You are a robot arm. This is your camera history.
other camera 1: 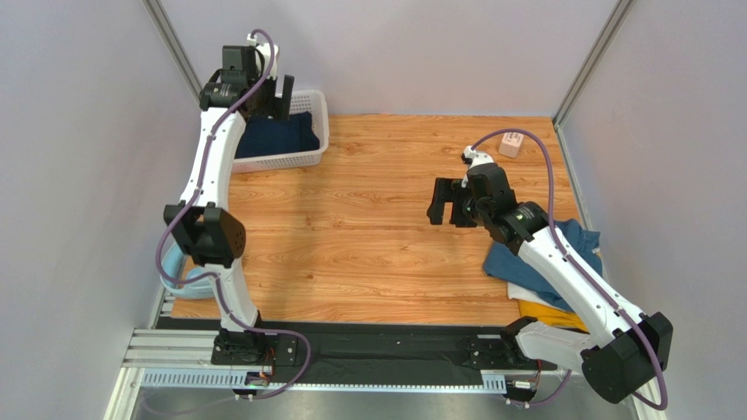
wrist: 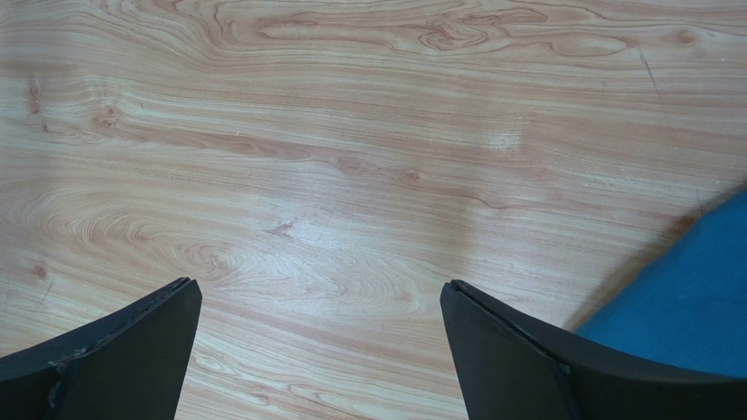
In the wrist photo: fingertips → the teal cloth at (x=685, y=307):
23.0 cm.
